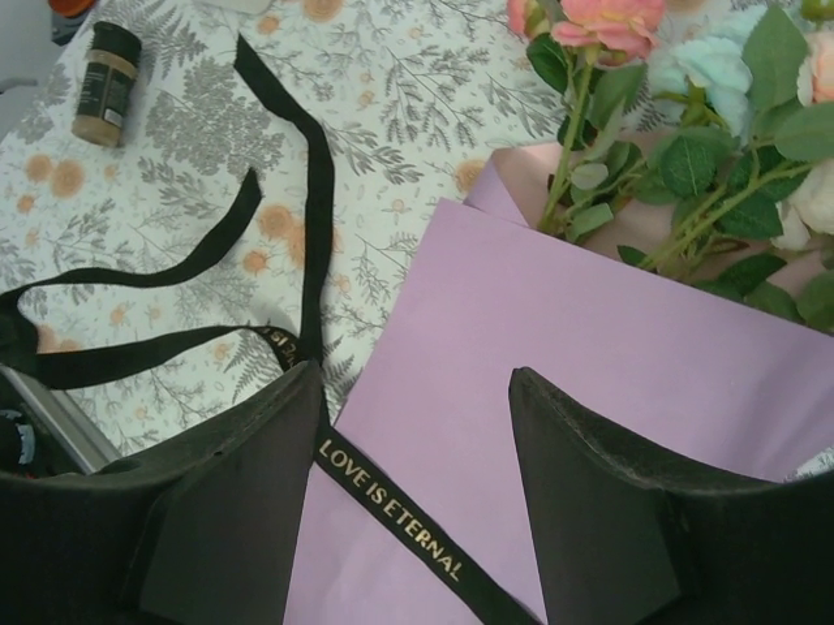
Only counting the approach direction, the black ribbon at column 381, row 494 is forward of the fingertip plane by 4.6 centimetres.
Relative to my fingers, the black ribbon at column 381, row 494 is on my left.
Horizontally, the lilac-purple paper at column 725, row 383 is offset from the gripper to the right.
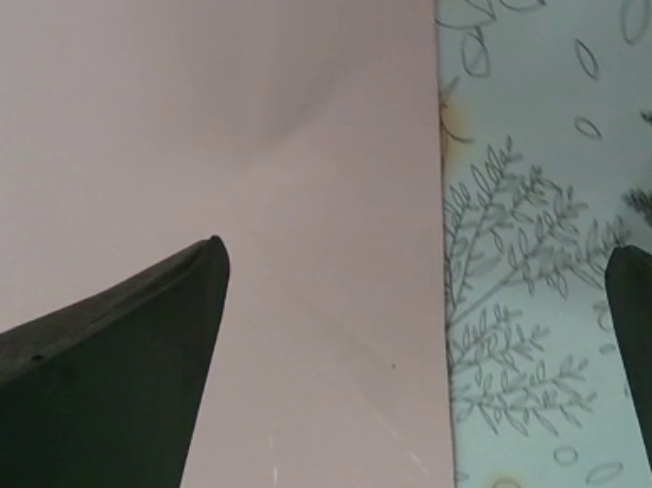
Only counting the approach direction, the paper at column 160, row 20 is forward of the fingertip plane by 5.1 centimetres.
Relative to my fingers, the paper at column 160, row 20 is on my left.
